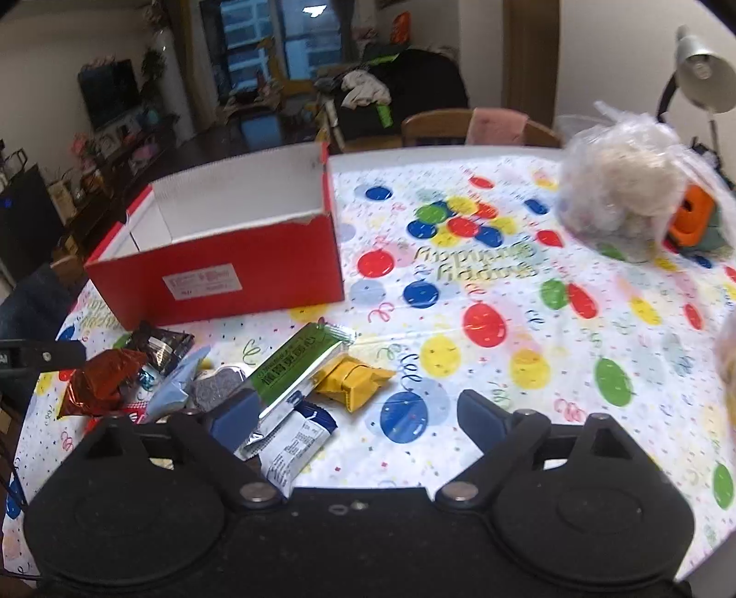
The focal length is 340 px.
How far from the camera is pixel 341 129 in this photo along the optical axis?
1804 mm

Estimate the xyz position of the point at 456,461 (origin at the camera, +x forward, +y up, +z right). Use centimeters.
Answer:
(23.3, -11.1, 7.2)

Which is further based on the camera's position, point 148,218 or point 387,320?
point 148,218

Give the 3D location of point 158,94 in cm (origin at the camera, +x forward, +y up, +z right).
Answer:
(323.9, 287.8, -266.3)

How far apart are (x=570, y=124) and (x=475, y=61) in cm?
187.3

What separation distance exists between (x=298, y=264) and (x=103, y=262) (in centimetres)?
21.3

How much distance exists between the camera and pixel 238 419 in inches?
4.35

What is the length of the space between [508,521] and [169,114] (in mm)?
5081

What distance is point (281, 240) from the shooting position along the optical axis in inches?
11.59

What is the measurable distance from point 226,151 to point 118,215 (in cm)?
131.3

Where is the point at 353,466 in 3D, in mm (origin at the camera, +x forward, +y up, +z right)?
(239, -115, -5)

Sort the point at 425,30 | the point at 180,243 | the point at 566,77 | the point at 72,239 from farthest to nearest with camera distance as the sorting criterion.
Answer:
the point at 425,30 > the point at 72,239 > the point at 566,77 > the point at 180,243

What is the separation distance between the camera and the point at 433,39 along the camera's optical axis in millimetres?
1899

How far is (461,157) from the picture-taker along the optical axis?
0.608m

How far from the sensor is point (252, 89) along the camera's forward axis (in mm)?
2896

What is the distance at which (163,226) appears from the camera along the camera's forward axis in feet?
1.538

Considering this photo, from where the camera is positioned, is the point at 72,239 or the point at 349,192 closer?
the point at 349,192

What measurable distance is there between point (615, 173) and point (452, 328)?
29.7cm

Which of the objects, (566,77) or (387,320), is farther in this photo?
(566,77)

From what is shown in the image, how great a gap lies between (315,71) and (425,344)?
4.950m

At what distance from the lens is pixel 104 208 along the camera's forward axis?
87.70 inches

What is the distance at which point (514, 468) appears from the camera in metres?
0.064

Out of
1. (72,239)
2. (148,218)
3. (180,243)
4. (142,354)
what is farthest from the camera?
(72,239)
